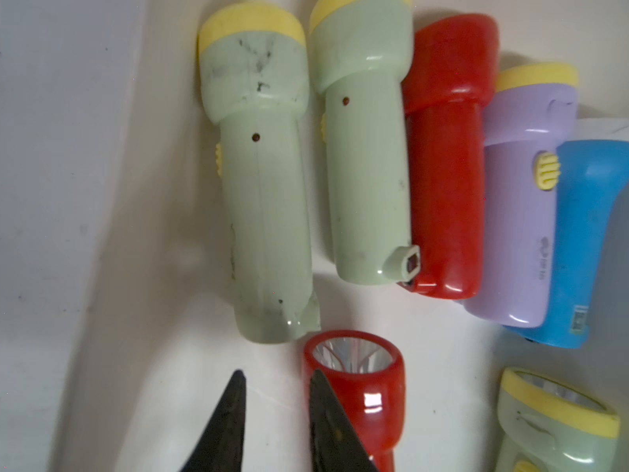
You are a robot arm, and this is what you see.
I'd like the distance from the camera to the red flashlight at (362, 392). Answer in inches.
Answer:
4.1 in
How should I move — left/right, up/down — so the gripper aims at the red flashlight at (362, 392) in inches?
Answer:
1.3 in to the right / 0.5 in down
